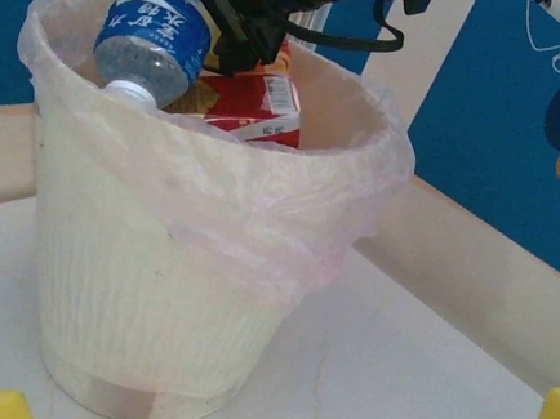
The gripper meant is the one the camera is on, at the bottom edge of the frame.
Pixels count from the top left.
how far away is the bin at 186,236 from the camera in this shot
(in cm) Just the number.
=> 29.0
how far away is the blue label at 154,14 from the camera in this shot
(in cm) Just the number.
=> 29.4
To get the tool pointing straight at the blue label at 154,14, which way do I go and by how much? (in cm)
=> 7.5 to the left / 5.6 up
How should I move, left or right, to get my gripper in line with the bin at 186,236?
=> left
